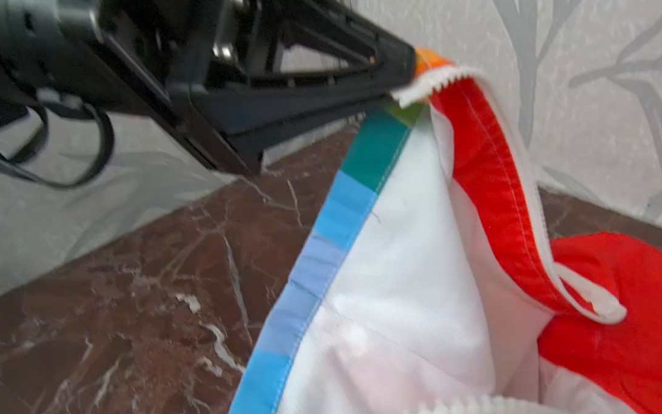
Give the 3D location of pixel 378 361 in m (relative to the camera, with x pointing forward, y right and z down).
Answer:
(0.174, 0.022, 0.064)

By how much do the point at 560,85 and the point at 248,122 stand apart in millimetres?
536

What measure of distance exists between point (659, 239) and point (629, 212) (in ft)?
0.276

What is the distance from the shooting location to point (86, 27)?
0.137m

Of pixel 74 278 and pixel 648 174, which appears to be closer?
pixel 648 174

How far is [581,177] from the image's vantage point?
575 mm

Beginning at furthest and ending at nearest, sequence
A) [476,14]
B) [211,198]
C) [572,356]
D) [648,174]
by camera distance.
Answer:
[211,198] > [476,14] > [648,174] > [572,356]

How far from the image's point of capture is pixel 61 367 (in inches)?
18.41

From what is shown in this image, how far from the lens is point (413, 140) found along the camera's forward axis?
0.178 meters

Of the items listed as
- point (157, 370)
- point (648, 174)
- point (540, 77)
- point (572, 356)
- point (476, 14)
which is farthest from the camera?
point (476, 14)

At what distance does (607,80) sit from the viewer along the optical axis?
50.9cm

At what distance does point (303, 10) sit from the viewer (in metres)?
0.175

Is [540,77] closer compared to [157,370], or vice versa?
[157,370]

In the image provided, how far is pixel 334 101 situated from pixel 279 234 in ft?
1.455

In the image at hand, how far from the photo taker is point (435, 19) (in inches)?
27.15

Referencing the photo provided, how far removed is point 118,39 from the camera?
0.478 feet

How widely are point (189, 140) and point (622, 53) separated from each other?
52.8cm

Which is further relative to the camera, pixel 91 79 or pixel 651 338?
pixel 651 338

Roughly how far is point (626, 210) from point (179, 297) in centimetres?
60.6

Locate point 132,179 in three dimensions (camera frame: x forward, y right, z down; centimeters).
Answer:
(72.3, -31.1, -3.5)

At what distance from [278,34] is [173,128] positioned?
5.5 cm

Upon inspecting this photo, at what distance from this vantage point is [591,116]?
53.7cm

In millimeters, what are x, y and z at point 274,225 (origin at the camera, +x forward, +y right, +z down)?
(620, -78, 29)
